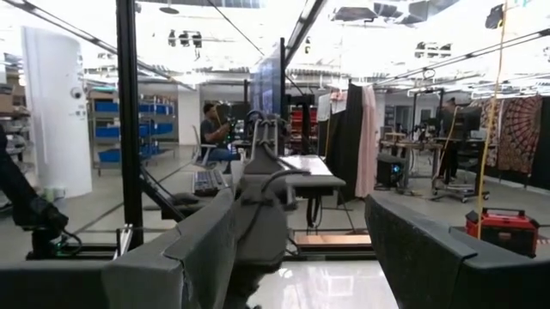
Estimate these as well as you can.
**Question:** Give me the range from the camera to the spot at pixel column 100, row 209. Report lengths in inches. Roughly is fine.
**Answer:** 130

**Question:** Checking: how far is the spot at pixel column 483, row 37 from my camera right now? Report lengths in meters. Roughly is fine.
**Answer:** 4.02

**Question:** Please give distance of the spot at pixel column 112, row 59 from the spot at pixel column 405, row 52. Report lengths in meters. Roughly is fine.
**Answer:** 4.46

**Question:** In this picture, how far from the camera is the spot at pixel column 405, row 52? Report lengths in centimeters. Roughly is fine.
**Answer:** 439

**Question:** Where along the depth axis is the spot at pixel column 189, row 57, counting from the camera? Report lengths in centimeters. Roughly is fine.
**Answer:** 440

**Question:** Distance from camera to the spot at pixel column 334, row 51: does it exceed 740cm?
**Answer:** No

